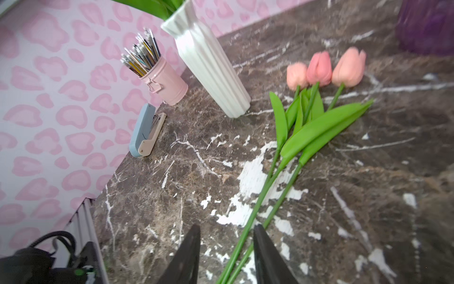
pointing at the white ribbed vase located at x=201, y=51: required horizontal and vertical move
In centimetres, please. Lining the jaws up with the white ribbed vase located at x=201, y=51 requires a translation of 3.6cm left and 9.5cm up.
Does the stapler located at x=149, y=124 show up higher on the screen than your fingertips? Yes.
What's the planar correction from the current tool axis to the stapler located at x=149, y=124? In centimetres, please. To line the gripper up with the stapler located at x=149, y=124 in its own frame, it should move 22.5cm left and 7.4cm down.
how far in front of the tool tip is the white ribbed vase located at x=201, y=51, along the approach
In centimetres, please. The axial distance from the jaws to the white ribbed vase located at x=201, y=51 is 18.9cm.
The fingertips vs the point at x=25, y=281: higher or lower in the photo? The fingertips are higher in the photo.
